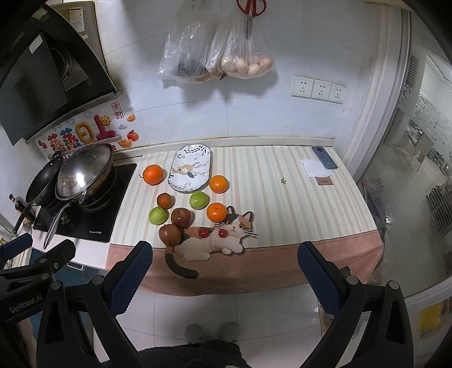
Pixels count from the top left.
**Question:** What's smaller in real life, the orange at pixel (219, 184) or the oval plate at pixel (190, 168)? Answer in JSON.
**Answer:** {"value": "orange"}

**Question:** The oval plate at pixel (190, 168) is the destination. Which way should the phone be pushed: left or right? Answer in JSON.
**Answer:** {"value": "left"}

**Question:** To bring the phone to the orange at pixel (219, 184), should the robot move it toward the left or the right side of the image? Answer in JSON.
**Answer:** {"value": "left"}

